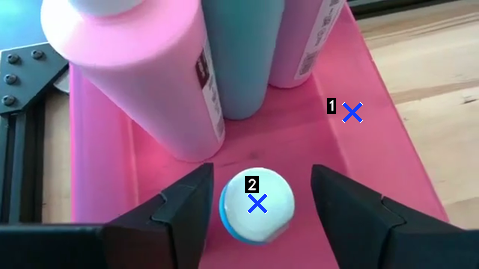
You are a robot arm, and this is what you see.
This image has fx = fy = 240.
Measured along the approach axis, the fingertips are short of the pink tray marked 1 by 80 mm.
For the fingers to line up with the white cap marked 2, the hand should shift 4 mm to the left.
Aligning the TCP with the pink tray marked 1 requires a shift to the right.
